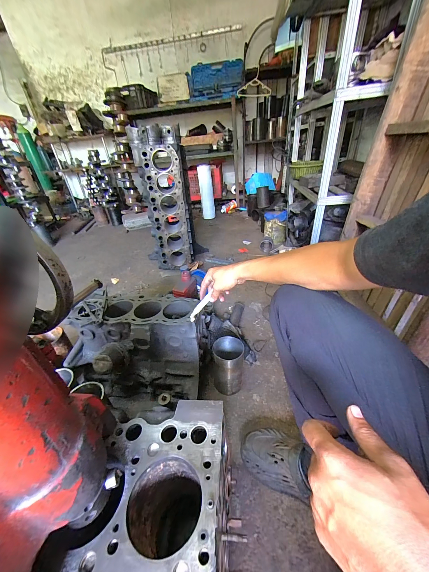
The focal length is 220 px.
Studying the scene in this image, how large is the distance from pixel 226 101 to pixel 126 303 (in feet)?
7.73

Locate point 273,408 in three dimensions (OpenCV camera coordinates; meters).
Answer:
(0.179, 0.371, 0.672)

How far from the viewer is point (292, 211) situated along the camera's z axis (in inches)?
57.95

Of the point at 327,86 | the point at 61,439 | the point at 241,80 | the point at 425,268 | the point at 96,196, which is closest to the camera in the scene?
the point at 61,439

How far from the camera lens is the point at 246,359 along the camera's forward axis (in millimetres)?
826

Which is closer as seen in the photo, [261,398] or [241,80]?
[261,398]

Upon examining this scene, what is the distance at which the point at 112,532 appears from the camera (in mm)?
267

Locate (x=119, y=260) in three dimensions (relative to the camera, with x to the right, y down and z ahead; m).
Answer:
(-0.708, -0.189, 1.667)

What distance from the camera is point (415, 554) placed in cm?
13.8

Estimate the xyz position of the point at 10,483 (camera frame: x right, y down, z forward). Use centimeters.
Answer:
(-16.5, 15.9, 17.9)

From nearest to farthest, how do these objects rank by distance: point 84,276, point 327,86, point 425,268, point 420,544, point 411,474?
point 420,544 → point 411,474 → point 425,268 → point 327,86 → point 84,276

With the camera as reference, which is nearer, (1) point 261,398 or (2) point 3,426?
(2) point 3,426

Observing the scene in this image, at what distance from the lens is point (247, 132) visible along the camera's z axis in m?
2.26

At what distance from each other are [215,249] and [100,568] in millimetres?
1528

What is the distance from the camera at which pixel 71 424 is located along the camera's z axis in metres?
0.23

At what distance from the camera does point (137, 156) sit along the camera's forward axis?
1.08 m

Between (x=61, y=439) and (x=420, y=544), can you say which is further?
(x=61, y=439)

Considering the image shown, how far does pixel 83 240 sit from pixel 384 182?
7.186 feet

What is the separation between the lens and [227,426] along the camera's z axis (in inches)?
24.87

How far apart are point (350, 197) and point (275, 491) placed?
1084mm

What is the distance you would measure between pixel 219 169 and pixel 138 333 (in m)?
2.16

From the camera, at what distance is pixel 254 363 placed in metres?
0.81

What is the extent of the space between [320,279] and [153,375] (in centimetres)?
57.0
